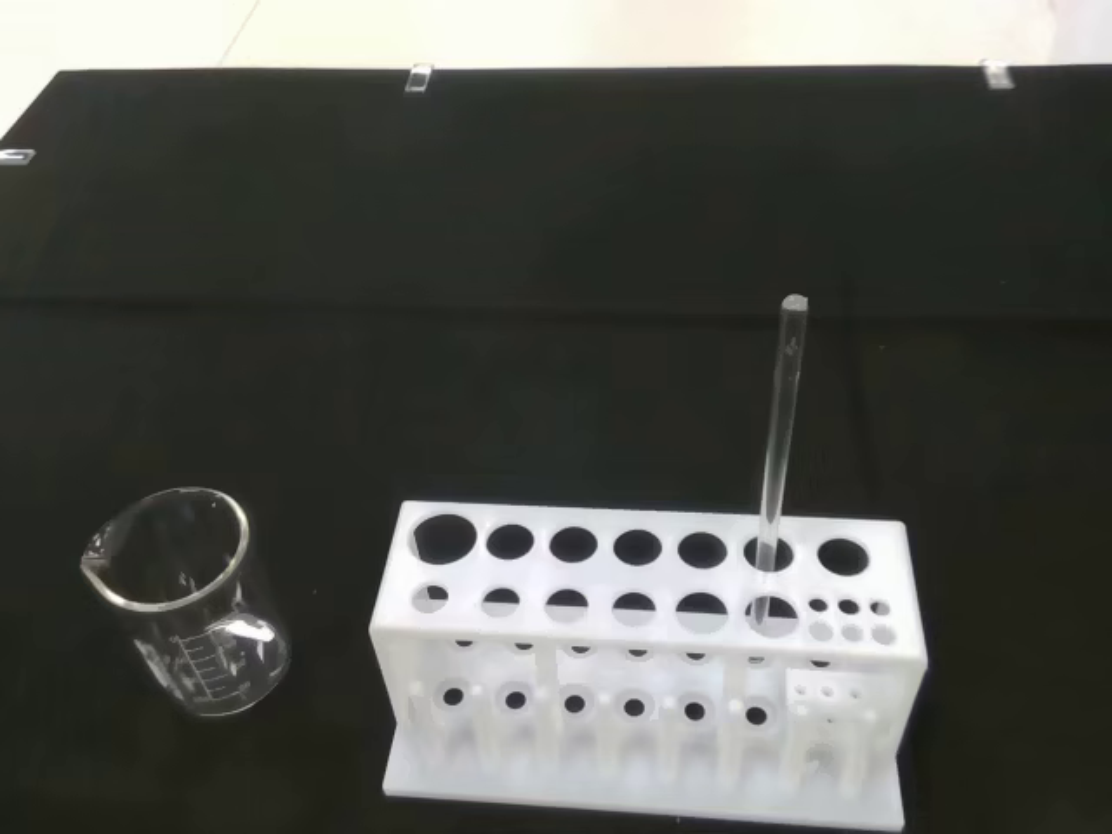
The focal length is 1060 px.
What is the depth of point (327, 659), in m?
0.54
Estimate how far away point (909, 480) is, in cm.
60.4
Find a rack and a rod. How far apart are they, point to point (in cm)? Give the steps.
Rack: pixel (647, 669), depth ≈ 51.6 cm
Rod: pixel (775, 435), depth ≈ 38.0 cm
Gap in the image plane ≈ 12.2 cm
Depth gap = 51.6 - 38.0 = 13.6 cm
Distance = √(gap in the image plane² + depth gap²) = √(12.2² + 13.6²) = 18.3 cm
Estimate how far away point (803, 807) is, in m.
0.47
